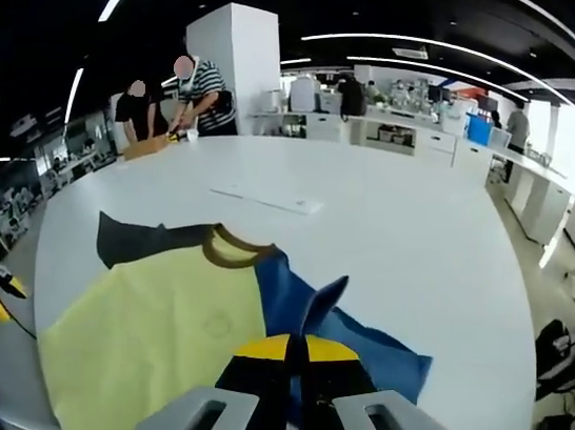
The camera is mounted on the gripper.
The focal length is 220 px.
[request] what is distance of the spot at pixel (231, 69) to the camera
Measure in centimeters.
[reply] From the lens, the spot at pixel (231, 69) is about 237.4 centimeters away.
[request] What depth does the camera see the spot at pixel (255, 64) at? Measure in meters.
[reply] The spot at pixel (255, 64) is at a depth of 2.569 meters.
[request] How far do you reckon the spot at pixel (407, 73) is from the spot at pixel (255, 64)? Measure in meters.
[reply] Measured point to point, the spot at pixel (407, 73) and the spot at pixel (255, 64) are 4.288 meters apart.
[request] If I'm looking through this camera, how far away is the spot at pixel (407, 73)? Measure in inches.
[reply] The range from the camera to the spot at pixel (407, 73) is 171.3 inches.
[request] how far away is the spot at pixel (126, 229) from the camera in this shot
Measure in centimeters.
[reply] From the viewpoint of this photo, the spot at pixel (126, 229) is 41.6 centimeters away.
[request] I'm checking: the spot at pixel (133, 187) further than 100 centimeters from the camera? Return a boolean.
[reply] false
